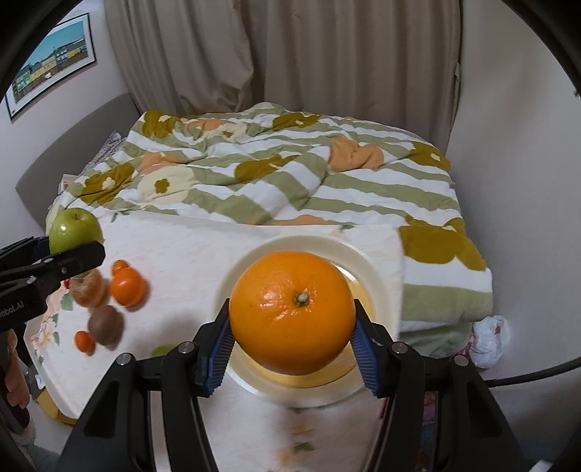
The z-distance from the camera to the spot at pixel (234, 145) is 0.807m.
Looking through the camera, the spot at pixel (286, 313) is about 0.082m away.
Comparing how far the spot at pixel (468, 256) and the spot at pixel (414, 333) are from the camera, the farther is the spot at pixel (414, 333).
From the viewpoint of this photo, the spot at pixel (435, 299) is 0.358m away.
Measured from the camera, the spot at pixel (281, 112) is 1.036m away.
